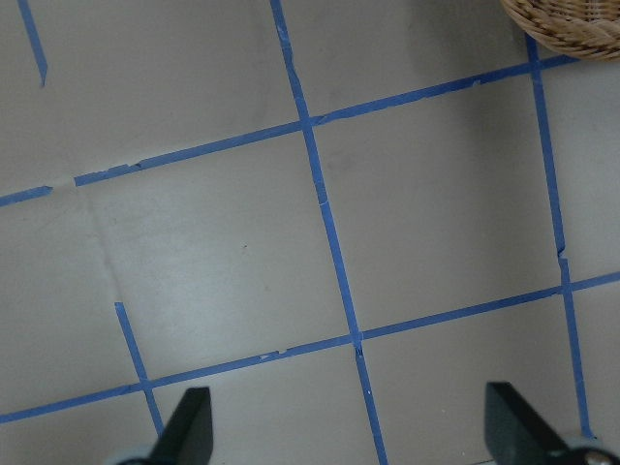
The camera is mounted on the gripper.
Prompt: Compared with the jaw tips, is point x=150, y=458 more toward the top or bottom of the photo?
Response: bottom

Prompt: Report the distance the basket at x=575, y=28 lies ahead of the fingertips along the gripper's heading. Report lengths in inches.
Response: 10.9 in

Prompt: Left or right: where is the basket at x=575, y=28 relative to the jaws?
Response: right

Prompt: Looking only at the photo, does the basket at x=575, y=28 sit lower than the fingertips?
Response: no

